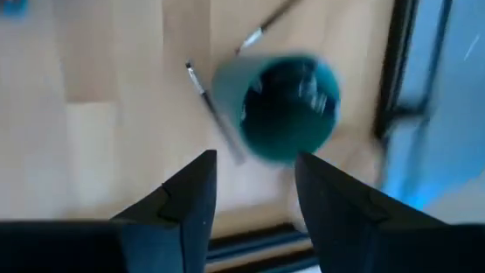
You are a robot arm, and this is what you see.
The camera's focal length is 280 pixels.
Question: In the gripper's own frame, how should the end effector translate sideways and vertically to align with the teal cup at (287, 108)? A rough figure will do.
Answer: You'd move 4 cm to the right and 3 cm down.

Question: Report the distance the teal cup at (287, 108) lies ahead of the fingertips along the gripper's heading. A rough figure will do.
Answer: That'd be 14 cm.

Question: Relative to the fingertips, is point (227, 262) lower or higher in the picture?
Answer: Point (227, 262) is lower in the picture.

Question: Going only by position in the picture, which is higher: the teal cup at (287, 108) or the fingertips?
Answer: The teal cup at (287, 108) is higher in the picture.

